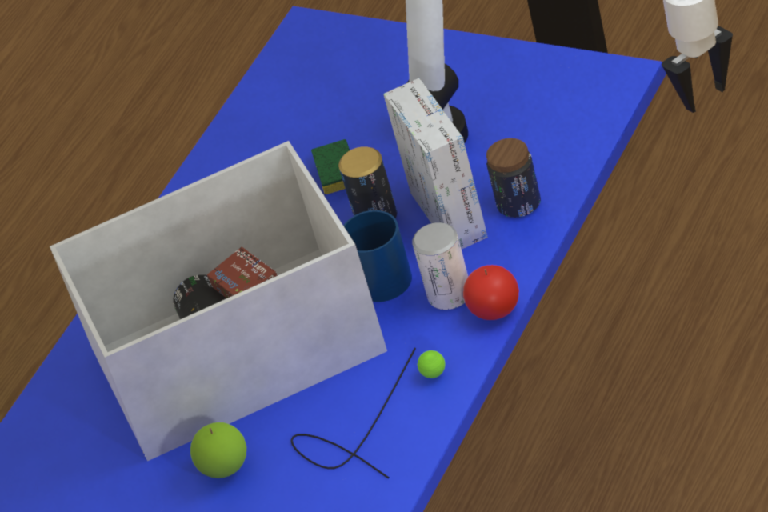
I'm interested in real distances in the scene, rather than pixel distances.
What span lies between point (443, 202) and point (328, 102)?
44.9cm

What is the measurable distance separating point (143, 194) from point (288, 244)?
5.425 ft

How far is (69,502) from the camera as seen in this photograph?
3.665m

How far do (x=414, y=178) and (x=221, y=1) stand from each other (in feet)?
7.000

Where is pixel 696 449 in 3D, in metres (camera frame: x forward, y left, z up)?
(4.689, -0.567, -0.350)

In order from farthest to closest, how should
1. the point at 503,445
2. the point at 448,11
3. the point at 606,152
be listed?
the point at 448,11, the point at 503,445, the point at 606,152

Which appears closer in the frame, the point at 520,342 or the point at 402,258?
the point at 402,258

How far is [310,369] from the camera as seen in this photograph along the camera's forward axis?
3708 mm

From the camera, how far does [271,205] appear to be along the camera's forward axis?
3.834m

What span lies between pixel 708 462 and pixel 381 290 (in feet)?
3.571

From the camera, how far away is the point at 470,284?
3713mm

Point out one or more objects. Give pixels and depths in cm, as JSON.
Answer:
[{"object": "box", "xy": [239, 274], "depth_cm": 375.3}, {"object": "sponge", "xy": [330, 165], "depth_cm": 402.3}]

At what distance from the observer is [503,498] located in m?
4.701

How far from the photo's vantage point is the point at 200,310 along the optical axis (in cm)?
356.6

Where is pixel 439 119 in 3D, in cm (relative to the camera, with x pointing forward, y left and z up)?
(376.6, -8.1, 19.9)

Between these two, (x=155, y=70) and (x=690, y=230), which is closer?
(x=690, y=230)

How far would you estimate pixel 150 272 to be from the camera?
3.820 m

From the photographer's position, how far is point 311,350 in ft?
12.091
